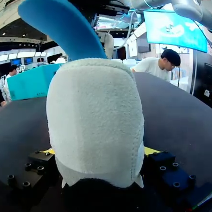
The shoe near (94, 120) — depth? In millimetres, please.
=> Looks like 45mm.
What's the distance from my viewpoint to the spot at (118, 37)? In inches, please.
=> The spot at (118, 37) sits about 214.8in away.
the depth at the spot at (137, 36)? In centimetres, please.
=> Estimated at 490.5cm.
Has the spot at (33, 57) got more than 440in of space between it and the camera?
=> Nope.
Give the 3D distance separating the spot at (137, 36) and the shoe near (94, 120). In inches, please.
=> Roughly 264.5in in a straight line.
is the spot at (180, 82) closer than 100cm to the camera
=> Nope.
